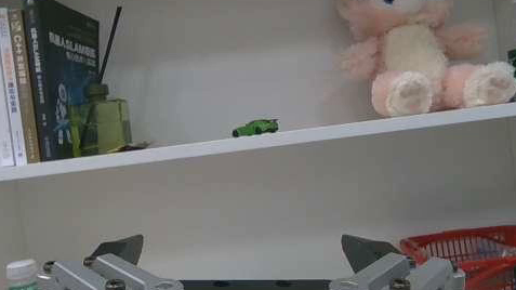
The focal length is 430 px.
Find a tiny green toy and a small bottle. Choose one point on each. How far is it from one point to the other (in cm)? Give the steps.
Tiny green toy: pixel (268, 123), depth ≈ 67.0 cm
Small bottle: pixel (107, 123), depth ≈ 69.6 cm
Difference across the image ≈ 26.0 cm
Depth difference = 69.6 - 67.0 = 2.6 cm
Total distance = sqrt(difference across the image^2 + depth difference^2) = sqrt(26.0^2 + 2.6^2) = 26.1 cm
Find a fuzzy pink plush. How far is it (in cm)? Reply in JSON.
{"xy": [396, 14], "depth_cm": 69.9}
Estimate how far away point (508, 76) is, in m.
0.596
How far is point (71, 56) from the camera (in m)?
0.726
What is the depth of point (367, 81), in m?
0.810
